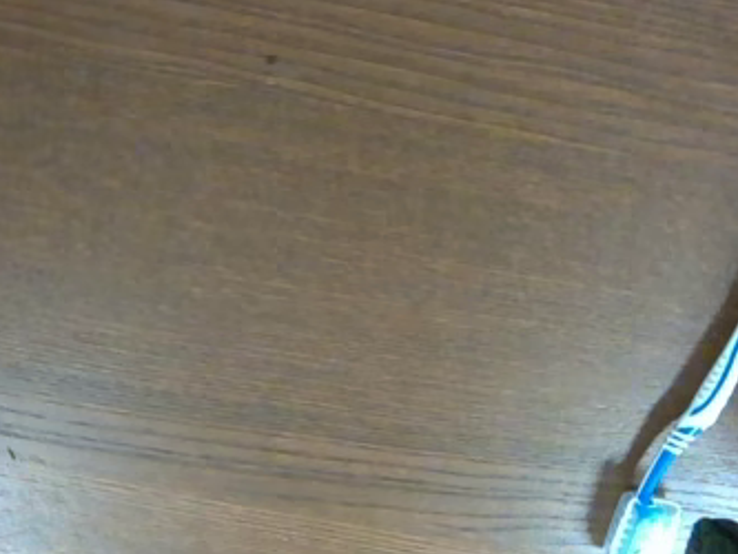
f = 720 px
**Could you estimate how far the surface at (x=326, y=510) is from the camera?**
31.3cm.

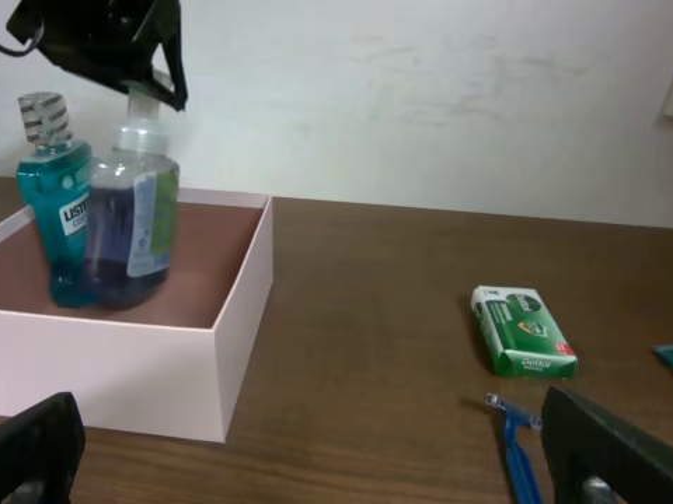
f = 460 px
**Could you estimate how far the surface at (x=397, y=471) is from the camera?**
27.8cm.

